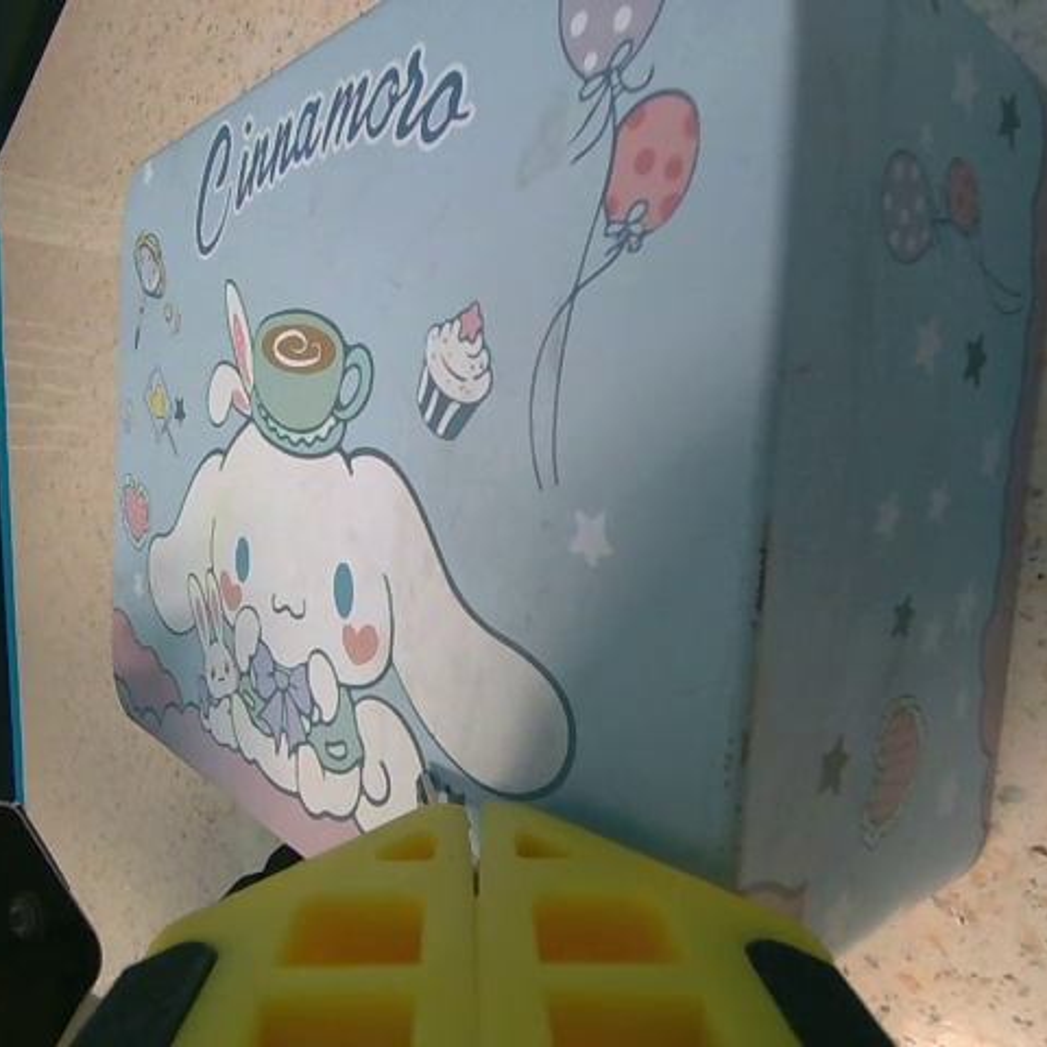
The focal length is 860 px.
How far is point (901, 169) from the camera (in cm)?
8.6
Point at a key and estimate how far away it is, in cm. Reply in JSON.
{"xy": [443, 786], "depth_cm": 10.7}
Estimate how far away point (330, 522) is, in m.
0.126
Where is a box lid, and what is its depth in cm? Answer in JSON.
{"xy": [638, 371], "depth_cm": 8.2}
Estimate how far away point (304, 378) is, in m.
0.129
